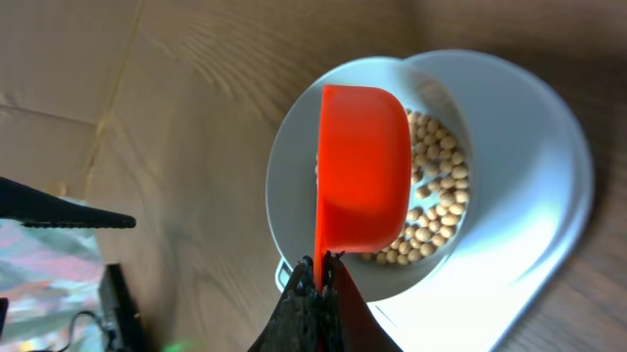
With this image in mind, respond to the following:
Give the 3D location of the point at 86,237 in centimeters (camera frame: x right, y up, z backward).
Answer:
(-62.5, -17.6, -88.0)

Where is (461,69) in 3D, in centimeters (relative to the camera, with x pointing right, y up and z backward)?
(8.2, 5.6, -17.0)

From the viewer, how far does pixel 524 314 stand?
168mm

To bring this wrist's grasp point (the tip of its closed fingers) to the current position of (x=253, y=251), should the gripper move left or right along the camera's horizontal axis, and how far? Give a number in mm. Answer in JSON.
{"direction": "left", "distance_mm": 59}

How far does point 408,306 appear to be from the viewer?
189mm

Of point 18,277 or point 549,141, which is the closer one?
point 549,141

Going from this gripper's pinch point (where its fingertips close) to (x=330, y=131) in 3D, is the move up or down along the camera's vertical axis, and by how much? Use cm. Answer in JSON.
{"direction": "up", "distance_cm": 4.8}

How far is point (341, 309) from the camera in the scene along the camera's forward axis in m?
0.07

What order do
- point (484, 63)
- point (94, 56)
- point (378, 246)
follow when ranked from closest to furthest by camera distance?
point (378, 246)
point (484, 63)
point (94, 56)

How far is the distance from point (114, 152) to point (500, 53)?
29.02 inches

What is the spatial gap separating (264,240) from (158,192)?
27.5cm

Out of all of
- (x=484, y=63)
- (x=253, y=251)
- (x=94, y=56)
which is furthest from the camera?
(x=94, y=56)

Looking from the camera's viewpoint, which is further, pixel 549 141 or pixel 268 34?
pixel 268 34

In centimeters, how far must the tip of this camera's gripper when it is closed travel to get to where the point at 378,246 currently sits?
2.5

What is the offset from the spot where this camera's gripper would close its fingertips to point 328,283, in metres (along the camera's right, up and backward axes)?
(0.005, 0.007, 0.013)

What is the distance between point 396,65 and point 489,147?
62 mm

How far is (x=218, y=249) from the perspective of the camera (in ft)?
1.21

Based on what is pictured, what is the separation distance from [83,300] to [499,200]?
120.8cm

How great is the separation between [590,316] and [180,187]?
1.459ft

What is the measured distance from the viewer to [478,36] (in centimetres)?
20.5

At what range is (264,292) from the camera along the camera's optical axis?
308mm

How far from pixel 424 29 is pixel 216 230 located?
30.1 centimetres

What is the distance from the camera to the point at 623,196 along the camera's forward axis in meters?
0.15

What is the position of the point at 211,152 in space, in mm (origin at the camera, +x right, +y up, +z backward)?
(-129, 29, -411)

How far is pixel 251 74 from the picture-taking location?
0.37 meters

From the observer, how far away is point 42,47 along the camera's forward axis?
2.119 feet
